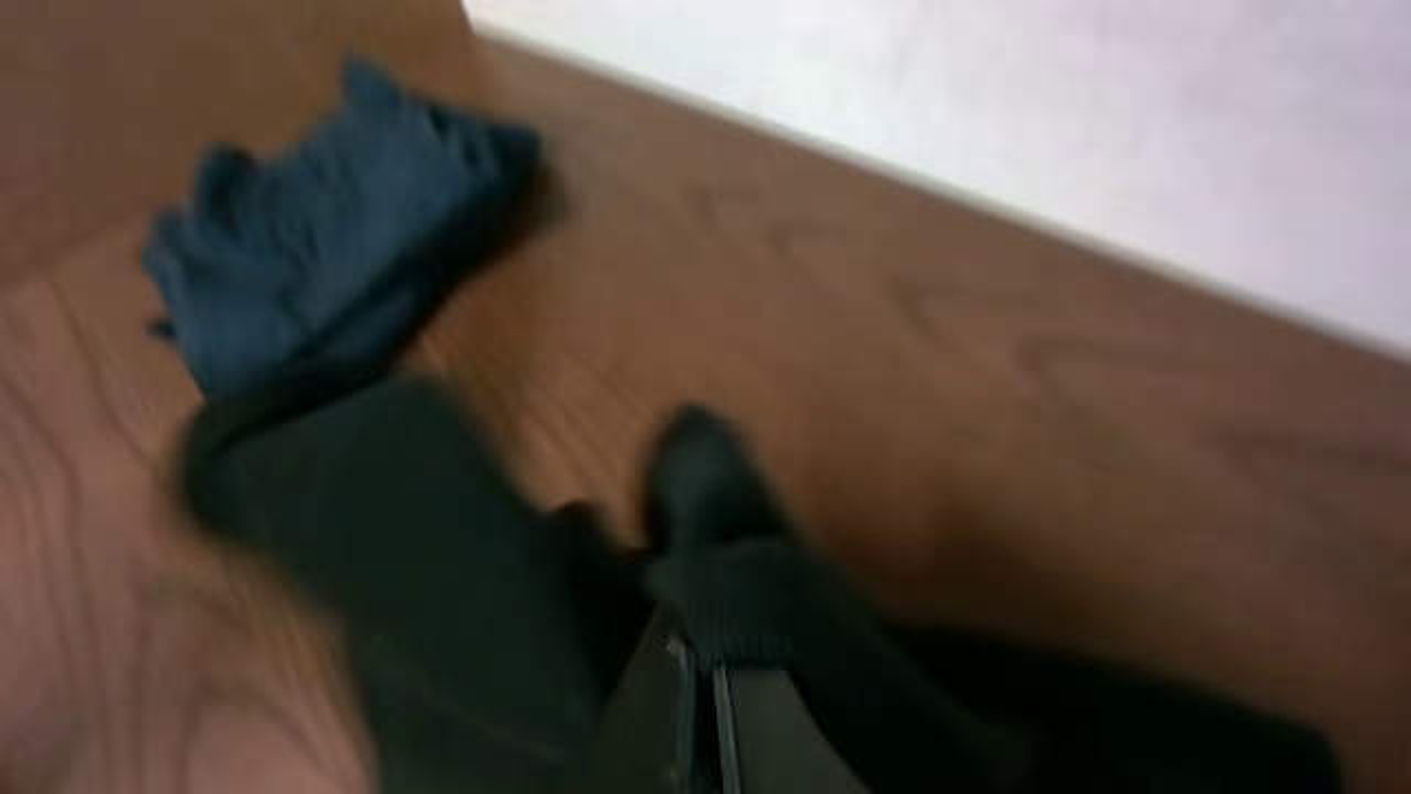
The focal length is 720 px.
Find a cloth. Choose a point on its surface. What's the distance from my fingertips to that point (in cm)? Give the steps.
Where the fingertips would meet: at (697, 656), depth ~ 9.5 cm
Cloth: at (320, 243), depth ~ 57.2 cm
Ahead = object depth - fingertip depth = 57.2 - 9.5 = 47.7 cm
Right of the fingertips ~ -30.3 cm
Down from the fingertips ~ -15.5 cm
Straight-line distance = sqrt(ahead**2 + right**2 + down**2) = sqrt(47.7**2 + (-30.3)**2 + (-15.5)**2) = 58.6 cm
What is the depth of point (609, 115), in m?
0.68
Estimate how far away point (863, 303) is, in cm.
47.2
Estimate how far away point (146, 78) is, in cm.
73.6
